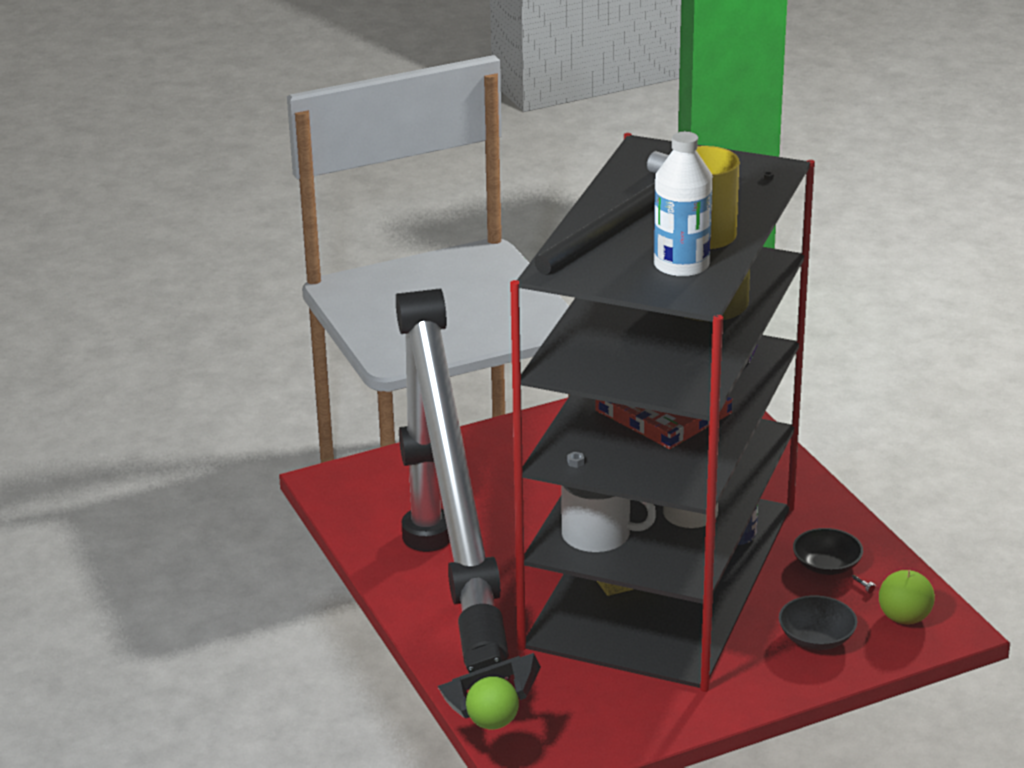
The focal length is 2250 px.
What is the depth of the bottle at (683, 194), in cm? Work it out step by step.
Actual span ~ 17.5 cm
Edge pixels: (682, 275), (684, 132)
Apparent span = sqrt((684 - 682)**2 + (275 - 132)**2) = 143 px
Distance = focal length * actual span / apparent span = 2250 * 17.5 / 143 = 275.3 cm
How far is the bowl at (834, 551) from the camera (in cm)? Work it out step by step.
Actual span ~ 9.4 cm
Edge pixels: (794, 551), (862, 551)
Apparent span = 862 - 794 = 68 px
Distance = focal length * actual span / apparent span = 2250 * 9.4 / 68 = 311.0 cm
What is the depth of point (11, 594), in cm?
428.0
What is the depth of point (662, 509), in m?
3.006
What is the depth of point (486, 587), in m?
2.883
